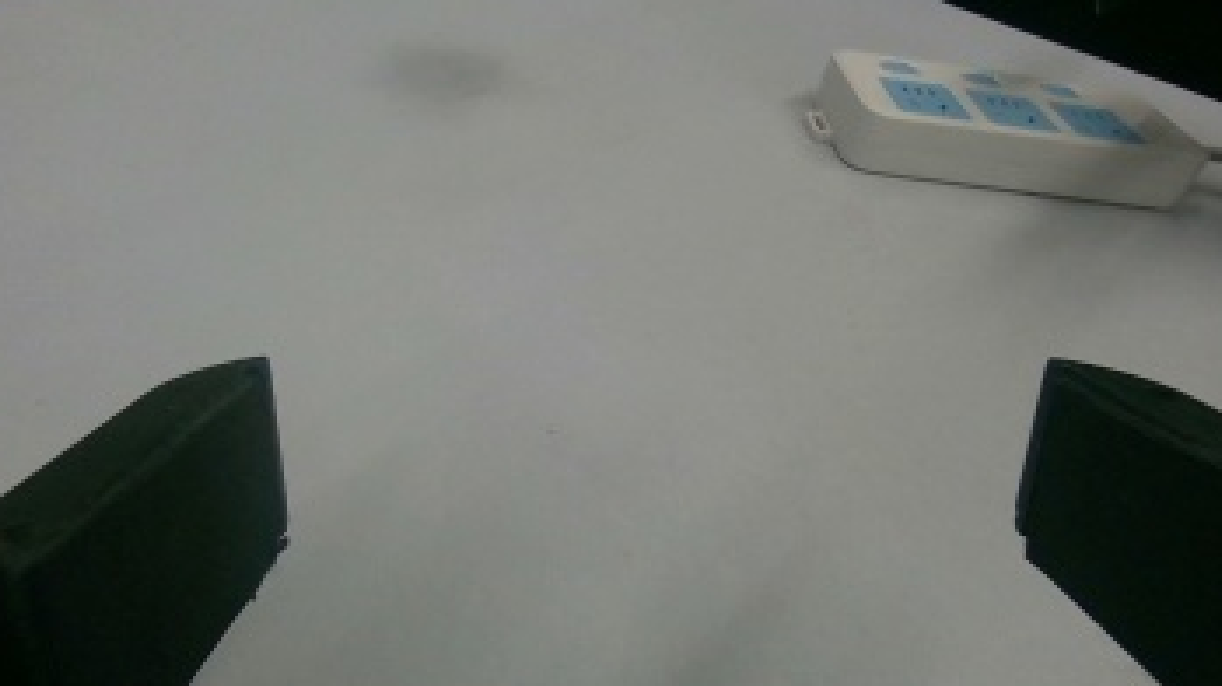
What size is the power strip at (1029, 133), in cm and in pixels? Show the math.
True span ≈ 17.2 cm
Endpoints: (818, 105), (1207, 157)
Span in pixels = sqrt((1207 - 818)^2 + (157 - 105)^2) = 392 px
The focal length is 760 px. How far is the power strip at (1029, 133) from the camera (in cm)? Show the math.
Distance = focal length * true span / span in pixels = 760 * 17.2 / 392 = 33.3 cm
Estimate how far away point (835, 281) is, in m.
0.28
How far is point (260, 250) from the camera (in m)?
0.24
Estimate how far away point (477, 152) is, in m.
0.30
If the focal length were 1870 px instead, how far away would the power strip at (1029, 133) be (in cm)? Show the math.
Distance = focal length * true span / span in pixels = 1870 * 17.2 / 392 = 82.1 cm
